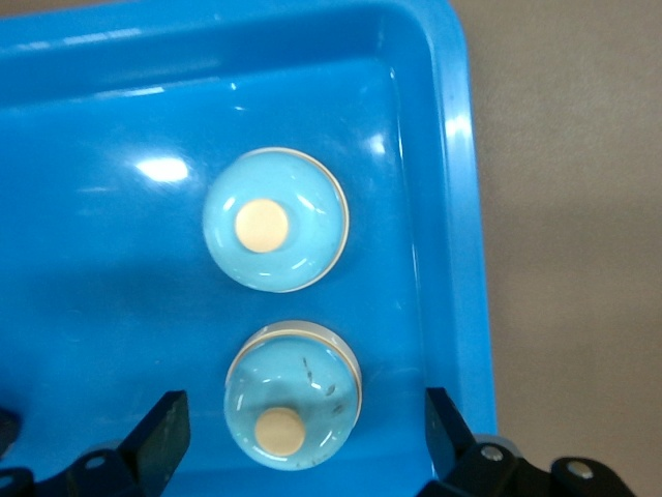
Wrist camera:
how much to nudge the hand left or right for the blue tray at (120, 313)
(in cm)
10 left
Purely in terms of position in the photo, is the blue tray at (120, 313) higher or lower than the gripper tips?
higher
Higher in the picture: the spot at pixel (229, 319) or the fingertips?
the spot at pixel (229, 319)
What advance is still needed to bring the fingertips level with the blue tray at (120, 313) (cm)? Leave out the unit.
4
